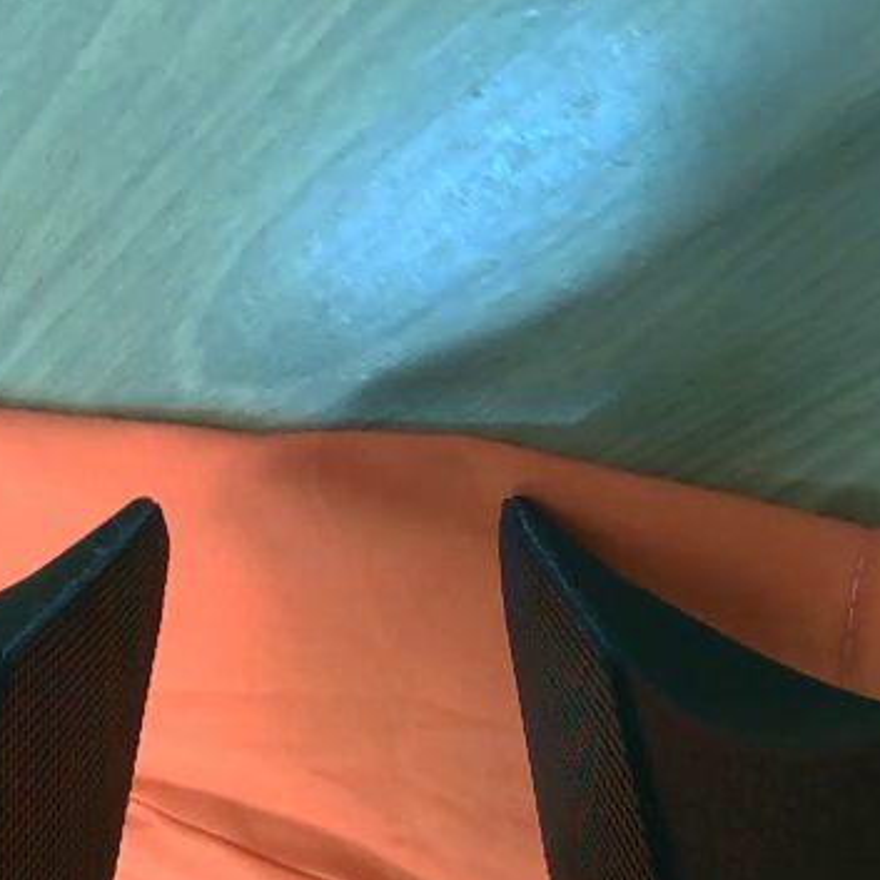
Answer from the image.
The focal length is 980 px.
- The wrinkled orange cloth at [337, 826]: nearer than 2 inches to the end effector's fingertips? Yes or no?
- No
